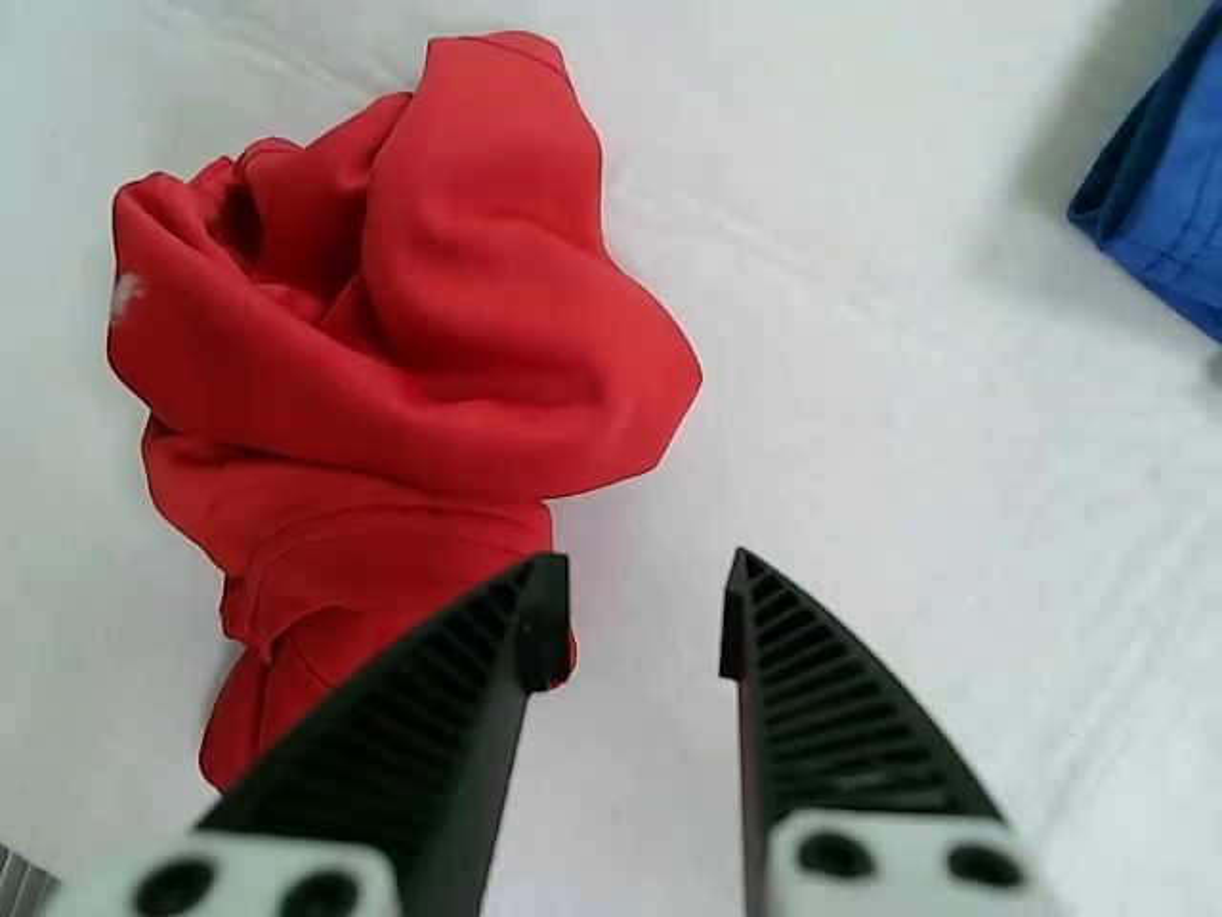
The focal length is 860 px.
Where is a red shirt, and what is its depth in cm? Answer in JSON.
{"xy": [403, 365], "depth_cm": 20.6}
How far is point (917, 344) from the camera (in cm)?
23.4
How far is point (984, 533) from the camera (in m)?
0.235
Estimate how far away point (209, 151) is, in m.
0.266
